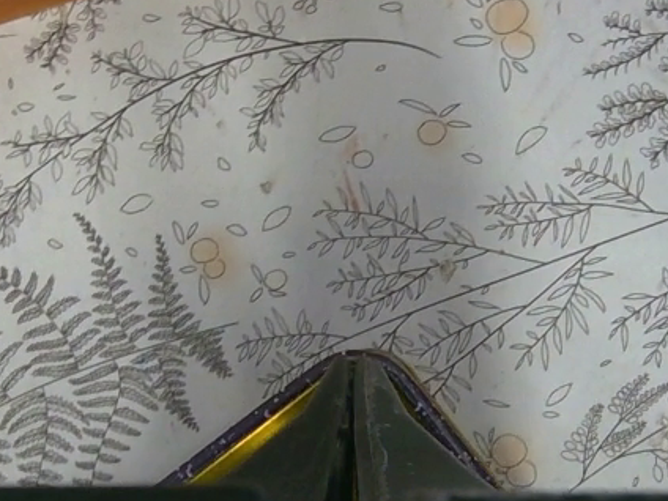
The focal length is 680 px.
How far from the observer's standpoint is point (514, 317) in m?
0.198

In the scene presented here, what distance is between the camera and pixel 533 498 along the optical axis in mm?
33

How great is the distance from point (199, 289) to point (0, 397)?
0.073m

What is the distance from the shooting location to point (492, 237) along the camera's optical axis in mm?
202

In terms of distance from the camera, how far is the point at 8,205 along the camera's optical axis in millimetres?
224

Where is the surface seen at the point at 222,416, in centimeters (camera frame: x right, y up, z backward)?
(-3.4, -5.1, -20.6)

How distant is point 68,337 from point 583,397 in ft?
0.518

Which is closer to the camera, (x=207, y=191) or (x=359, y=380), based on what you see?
(x=359, y=380)

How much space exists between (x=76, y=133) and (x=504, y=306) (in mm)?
145

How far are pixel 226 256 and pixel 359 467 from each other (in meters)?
0.132

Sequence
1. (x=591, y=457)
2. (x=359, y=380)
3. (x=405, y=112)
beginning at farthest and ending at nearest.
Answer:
(x=405, y=112) → (x=591, y=457) → (x=359, y=380)

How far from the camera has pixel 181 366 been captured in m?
0.209

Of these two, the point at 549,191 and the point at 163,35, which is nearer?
the point at 549,191

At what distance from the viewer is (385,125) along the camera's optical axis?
21.0 cm

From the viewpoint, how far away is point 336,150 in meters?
0.211

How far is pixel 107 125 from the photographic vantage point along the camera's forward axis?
0.730 feet

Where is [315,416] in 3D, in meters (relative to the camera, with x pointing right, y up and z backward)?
(-0.003, -0.026, -0.105)

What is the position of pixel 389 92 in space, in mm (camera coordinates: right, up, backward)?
(17, 48, -211)

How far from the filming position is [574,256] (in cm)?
19.8

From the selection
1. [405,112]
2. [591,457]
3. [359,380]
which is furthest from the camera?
[405,112]

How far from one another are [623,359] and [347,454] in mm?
129
